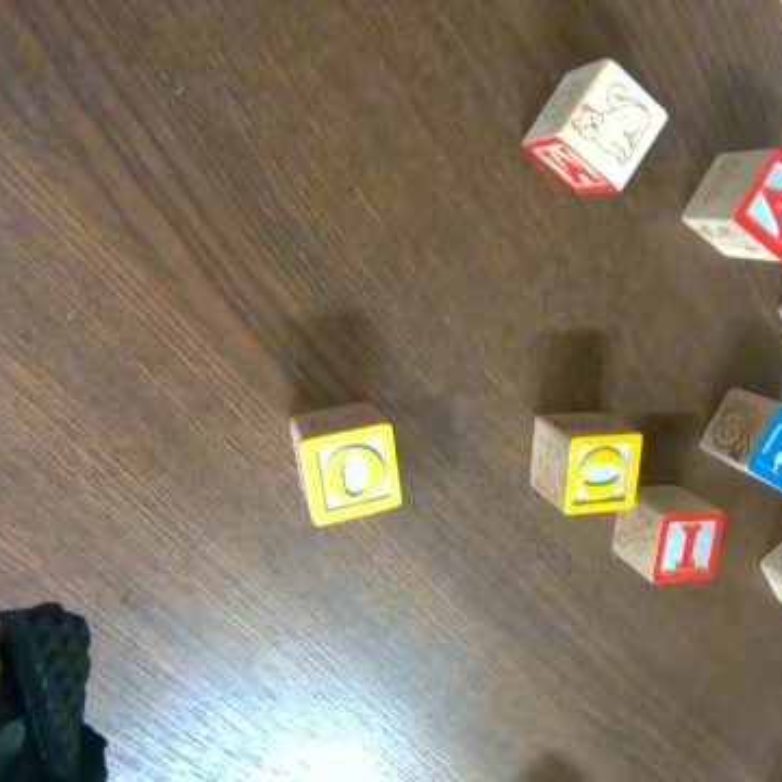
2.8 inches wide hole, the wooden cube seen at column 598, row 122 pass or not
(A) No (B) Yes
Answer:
B
